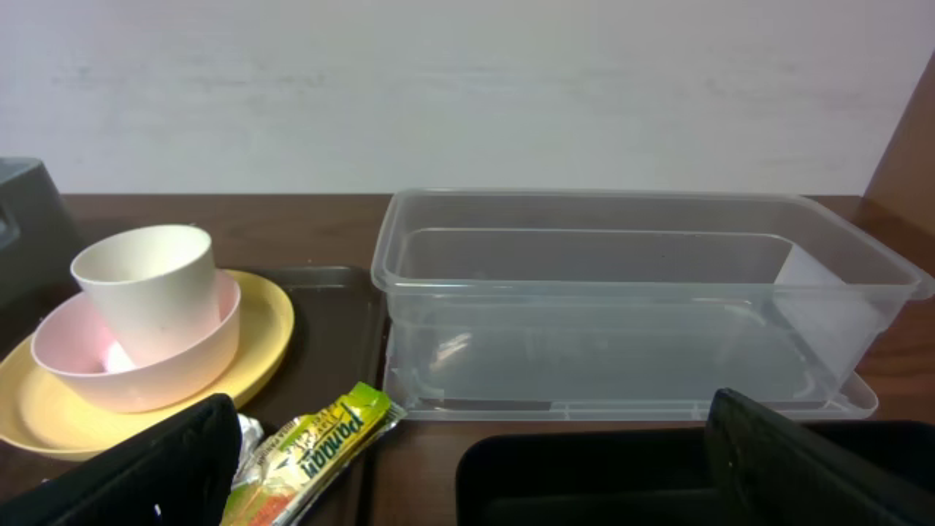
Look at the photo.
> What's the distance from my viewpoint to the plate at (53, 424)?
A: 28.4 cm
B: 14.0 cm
A
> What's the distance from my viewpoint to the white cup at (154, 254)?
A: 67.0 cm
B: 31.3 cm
B
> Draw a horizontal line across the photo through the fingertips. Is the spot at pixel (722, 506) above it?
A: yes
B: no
B
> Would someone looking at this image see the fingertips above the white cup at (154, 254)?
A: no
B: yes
A
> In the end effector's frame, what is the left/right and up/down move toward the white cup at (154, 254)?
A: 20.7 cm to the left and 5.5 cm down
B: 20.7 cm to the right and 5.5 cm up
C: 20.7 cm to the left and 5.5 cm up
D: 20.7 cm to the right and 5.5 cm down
A
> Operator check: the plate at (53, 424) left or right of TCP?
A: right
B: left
B
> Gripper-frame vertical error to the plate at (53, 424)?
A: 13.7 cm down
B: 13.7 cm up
A
